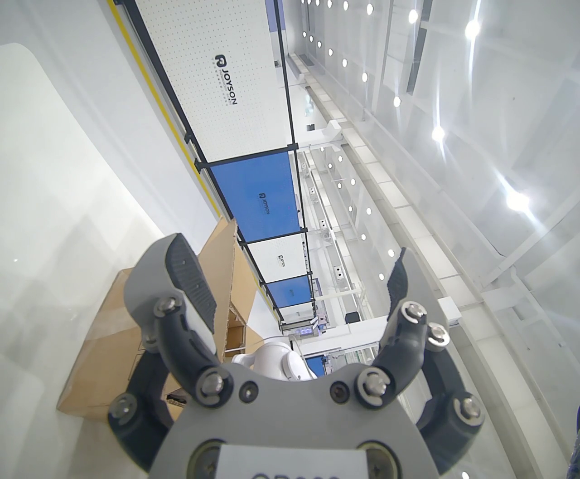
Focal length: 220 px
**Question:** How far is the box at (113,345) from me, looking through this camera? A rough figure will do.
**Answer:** 13 in

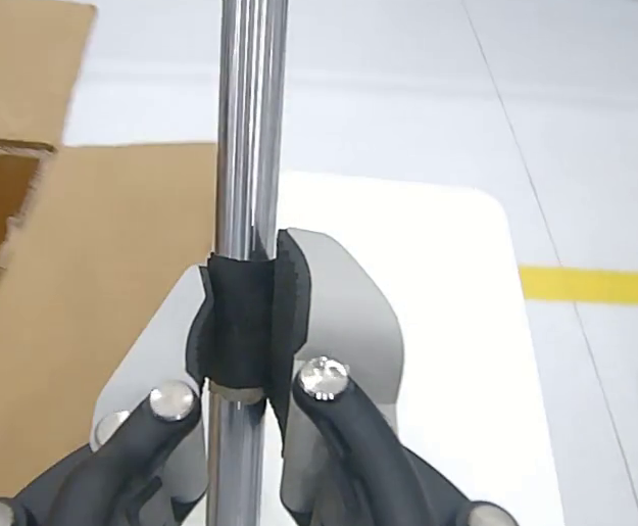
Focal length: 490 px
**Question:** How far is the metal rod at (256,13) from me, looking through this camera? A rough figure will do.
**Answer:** 4 in

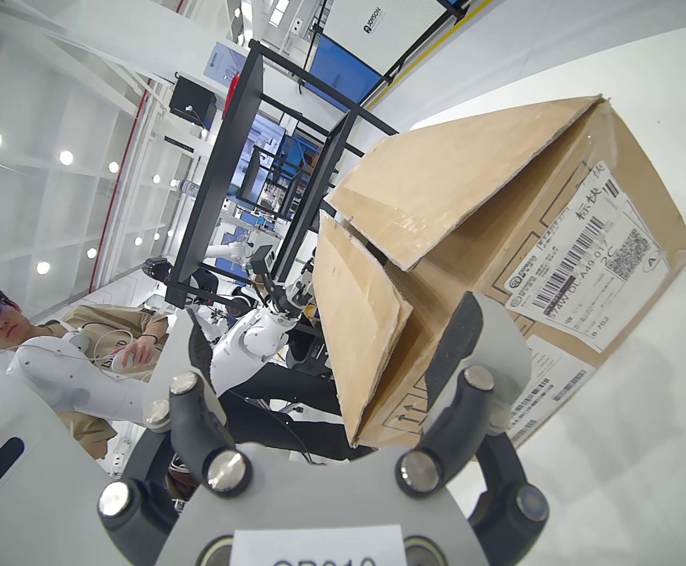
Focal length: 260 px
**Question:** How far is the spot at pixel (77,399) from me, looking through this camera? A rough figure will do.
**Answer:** 19 in

